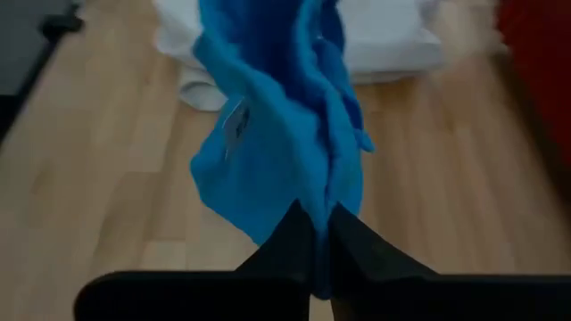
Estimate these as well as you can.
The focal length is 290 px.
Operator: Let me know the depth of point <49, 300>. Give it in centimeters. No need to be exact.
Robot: About 26 centimeters.
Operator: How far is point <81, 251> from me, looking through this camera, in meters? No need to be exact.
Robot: About 0.29 meters.
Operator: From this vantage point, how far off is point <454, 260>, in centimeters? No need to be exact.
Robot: About 30 centimeters.
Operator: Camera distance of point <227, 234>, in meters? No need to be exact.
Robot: About 0.30 meters.
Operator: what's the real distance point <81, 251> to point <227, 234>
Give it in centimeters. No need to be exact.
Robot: About 15 centimeters.
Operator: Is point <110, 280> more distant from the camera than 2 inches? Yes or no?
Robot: No.
